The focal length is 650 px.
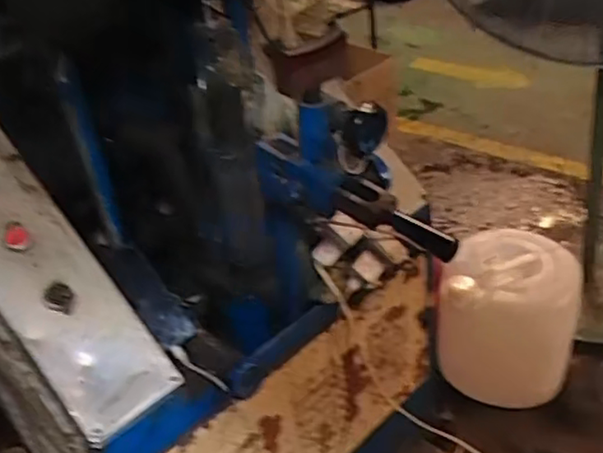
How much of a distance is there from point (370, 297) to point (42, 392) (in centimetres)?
49.8

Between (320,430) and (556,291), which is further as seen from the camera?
(556,291)

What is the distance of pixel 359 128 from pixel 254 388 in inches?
15.40

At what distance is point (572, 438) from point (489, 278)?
416 mm

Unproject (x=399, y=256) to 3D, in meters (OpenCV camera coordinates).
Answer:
(0.152, 0.046, 1.003)

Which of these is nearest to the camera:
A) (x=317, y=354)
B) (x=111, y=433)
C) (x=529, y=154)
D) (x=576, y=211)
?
(x=111, y=433)

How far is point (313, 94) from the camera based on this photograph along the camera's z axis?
68.0cm

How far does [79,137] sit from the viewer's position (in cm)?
83.8

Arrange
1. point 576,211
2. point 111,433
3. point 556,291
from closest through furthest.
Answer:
point 111,433 < point 556,291 < point 576,211

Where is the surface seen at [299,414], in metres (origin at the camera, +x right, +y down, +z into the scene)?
(-0.002, 0.292, 1.011)

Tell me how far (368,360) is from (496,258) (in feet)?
1.657

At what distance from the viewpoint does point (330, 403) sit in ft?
3.476

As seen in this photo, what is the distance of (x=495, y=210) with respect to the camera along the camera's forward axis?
222.6 cm

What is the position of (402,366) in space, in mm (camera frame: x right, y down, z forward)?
(188, 260, 1198)

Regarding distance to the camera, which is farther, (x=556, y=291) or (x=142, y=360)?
(x=556, y=291)

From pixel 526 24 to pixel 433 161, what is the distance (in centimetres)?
66.6

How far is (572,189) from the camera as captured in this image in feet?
7.313

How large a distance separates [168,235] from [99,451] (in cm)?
59.5

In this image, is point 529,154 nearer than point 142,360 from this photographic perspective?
No

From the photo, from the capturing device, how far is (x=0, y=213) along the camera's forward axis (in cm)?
83.4

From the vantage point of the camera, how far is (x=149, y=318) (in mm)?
913

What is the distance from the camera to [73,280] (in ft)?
2.710

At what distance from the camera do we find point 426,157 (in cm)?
249.8
